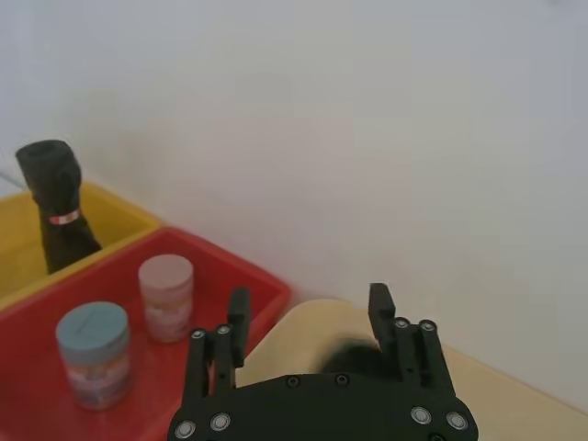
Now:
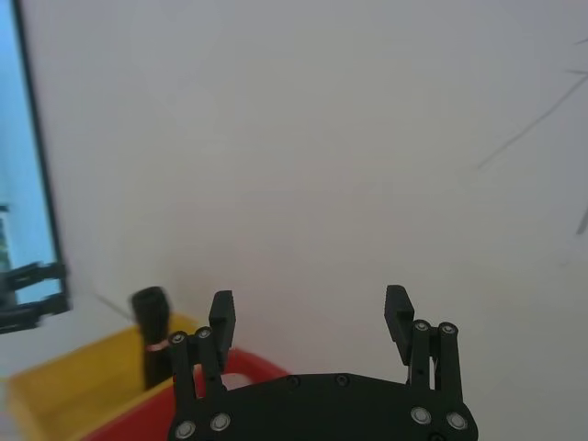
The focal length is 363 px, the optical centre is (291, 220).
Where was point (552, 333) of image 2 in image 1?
[580, 227]
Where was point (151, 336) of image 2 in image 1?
[52, 205]
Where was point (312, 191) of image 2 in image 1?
[303, 17]
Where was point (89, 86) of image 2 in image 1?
out of view
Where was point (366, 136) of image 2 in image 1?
out of view
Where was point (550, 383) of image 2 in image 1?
[553, 279]
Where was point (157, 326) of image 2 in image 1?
[64, 194]
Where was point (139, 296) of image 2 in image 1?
[31, 151]
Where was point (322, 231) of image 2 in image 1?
[309, 80]
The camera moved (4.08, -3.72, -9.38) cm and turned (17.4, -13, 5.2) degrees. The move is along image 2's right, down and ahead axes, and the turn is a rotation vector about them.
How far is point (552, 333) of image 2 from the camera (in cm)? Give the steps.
Match in image 1: (580, 227)
Lens distortion: small
Corrected for the turn = (580, 227) rotated by (-17.4, 13, -5.2) degrees = (774, 319)
Shift in x = 774 - 552 = 222 px
Pixels from centre = 774 - 291 = 483 px
Depth = (focal length * move right - pixels from centre * move ahead) / shift = (363 * 4.08 - 483 * (-9.38)) / 222 = (1481.04 - (-4530.54)) / 222 = 6011.58 / 222 = 27.1 cm
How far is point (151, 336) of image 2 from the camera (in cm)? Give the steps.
Match in image 1: (52, 205)
Lens distortion: small
Corrected for the turn = (52, 205) rotated by (-17.4, 13, -5.2) degrees = (154, 330)
Shift in y = 330 - 336 = -6 px, too small to triangulate
Depth: about 48.8 cm
